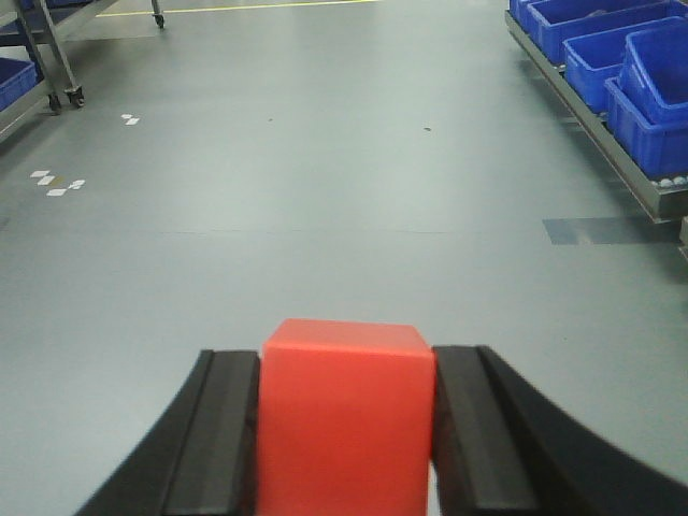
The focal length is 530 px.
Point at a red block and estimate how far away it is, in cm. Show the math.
Position in the image: (347, 387)
Endpoints: (258, 416), (432, 426)
Apparent size = √((432 - 258)² + (426 - 416)²) = 174 px
True size ≈ 3.5 cm
Depth = focal length · true size / apparent size = 530 · 3.5 / 174 = 10.7 cm
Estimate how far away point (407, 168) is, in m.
1.973
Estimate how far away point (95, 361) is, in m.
1.400
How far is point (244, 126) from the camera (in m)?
2.376
